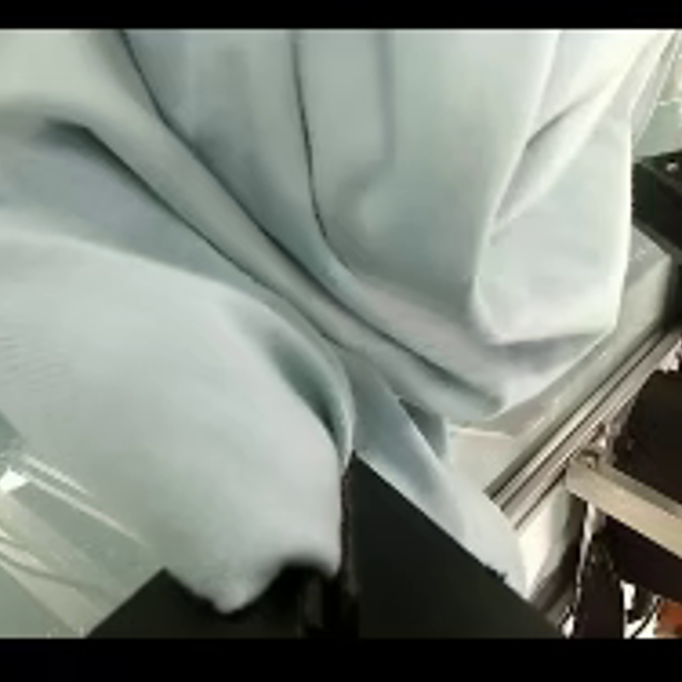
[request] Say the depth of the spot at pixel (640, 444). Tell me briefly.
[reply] The spot at pixel (640, 444) has a depth from the camera of 52.7 centimetres.
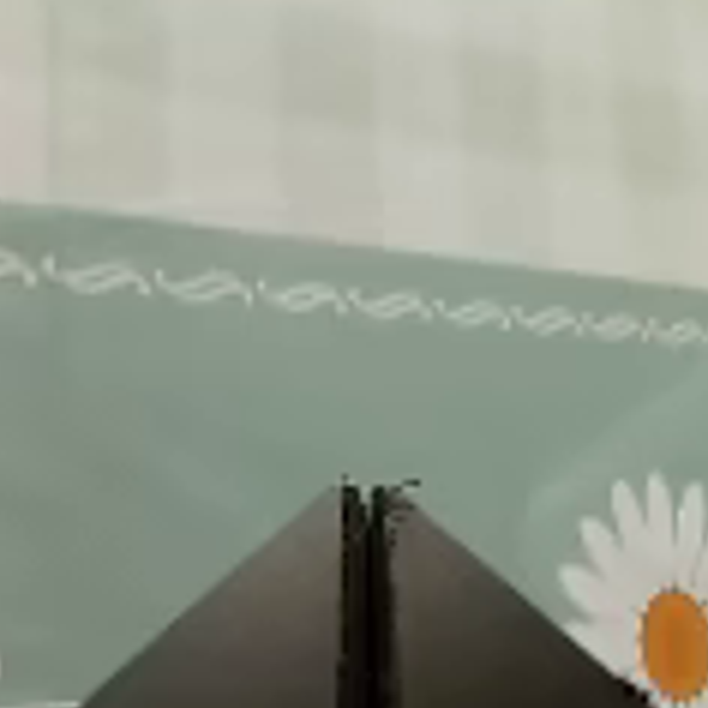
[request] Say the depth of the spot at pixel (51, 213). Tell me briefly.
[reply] The spot at pixel (51, 213) has a depth from the camera of 40.1 centimetres.
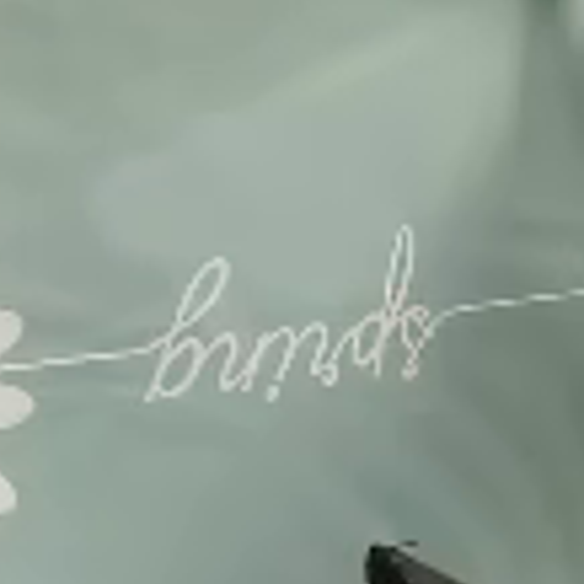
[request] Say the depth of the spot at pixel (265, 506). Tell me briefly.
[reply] The spot at pixel (265, 506) has a depth from the camera of 36.3 centimetres.
